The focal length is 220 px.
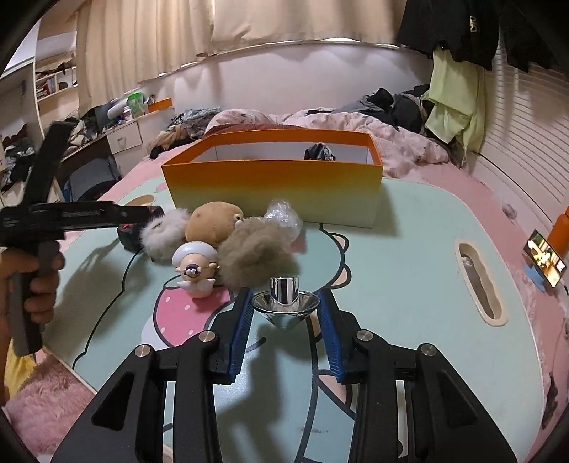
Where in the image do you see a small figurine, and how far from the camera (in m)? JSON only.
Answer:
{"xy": [196, 265], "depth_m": 0.136}

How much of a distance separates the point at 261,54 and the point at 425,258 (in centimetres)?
148.1

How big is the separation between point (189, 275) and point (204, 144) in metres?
0.239

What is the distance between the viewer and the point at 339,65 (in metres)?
0.987

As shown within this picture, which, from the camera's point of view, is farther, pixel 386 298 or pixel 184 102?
pixel 184 102

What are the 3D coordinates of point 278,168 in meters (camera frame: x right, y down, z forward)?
(-0.004, -0.062, 0.186)

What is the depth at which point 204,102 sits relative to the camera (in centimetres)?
127.2

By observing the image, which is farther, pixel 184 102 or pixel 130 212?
pixel 184 102

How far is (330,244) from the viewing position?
192mm

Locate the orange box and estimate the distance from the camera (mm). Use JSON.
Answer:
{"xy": [274, 189], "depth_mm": 202}

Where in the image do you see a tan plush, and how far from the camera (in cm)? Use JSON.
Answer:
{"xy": [213, 226], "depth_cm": 18.3}

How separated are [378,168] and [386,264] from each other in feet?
0.263

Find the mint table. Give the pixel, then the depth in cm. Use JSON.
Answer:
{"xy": [409, 267], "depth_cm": 16.1}

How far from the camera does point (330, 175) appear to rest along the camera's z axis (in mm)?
179

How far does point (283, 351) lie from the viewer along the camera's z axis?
0.120 meters

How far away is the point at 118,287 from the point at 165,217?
0.286 feet

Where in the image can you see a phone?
(544, 258)

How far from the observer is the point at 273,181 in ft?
0.644

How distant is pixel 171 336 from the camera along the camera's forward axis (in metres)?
0.128

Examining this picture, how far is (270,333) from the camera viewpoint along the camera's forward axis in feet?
0.426

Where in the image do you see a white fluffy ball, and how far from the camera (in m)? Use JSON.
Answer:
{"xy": [165, 233], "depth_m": 0.183}

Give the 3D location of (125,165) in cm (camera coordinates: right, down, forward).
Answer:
(-116.2, -53.4, 124.0)
